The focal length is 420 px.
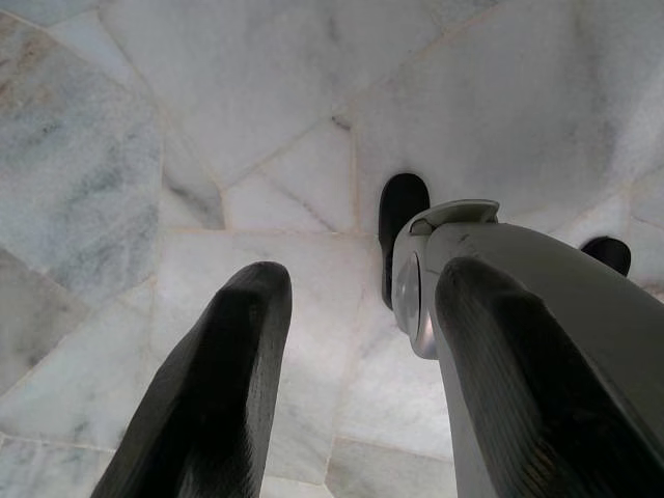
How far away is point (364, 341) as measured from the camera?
65.5 cm

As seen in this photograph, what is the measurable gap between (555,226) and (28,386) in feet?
2.914

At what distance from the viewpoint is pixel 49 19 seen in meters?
0.627

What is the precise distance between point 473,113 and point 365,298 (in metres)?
0.312

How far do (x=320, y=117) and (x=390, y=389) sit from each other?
0.429 metres

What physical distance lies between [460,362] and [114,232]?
68.4 cm

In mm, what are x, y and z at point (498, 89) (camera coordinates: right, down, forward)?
(238, -228, 595)

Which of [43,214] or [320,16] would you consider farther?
[43,214]

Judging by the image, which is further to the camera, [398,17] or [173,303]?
[173,303]

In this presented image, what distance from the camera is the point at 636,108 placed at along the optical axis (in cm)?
59.1

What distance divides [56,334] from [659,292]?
94.5cm

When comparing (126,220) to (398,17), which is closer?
(398,17)

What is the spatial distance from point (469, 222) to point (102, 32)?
2.075ft

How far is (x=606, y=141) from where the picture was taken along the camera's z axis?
0.597 metres

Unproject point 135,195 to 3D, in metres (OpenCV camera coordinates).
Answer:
(-0.303, -0.084, 0.653)

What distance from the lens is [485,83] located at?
594mm

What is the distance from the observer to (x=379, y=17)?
59.1 centimetres

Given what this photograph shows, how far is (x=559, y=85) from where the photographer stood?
59.2 centimetres

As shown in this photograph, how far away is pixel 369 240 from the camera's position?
2.079 feet

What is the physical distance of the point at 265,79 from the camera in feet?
2.006

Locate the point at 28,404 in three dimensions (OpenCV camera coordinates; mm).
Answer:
(-516, 263, 720)
